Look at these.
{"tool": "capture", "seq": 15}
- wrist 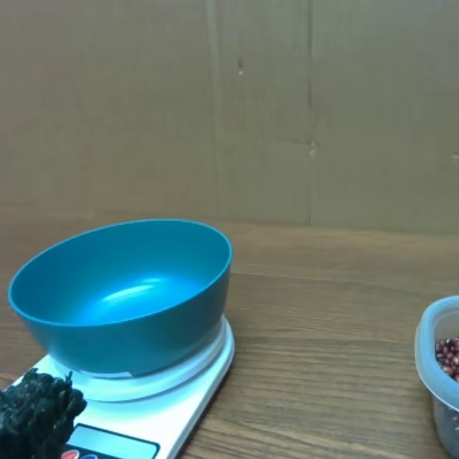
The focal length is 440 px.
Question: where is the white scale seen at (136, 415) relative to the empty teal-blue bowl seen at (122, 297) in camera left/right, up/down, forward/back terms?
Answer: 5cm to the right, 7cm down and 10cm back

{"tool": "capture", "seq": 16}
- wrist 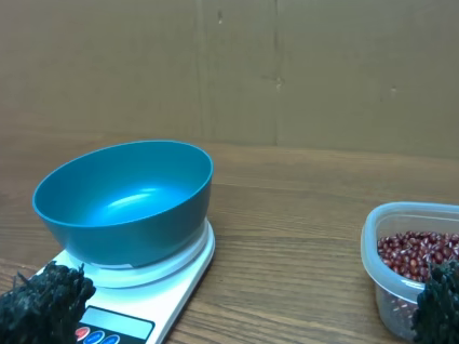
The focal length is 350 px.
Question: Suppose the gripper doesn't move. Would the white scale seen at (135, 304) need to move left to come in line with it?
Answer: No

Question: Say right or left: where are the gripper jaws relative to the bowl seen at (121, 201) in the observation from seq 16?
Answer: Right

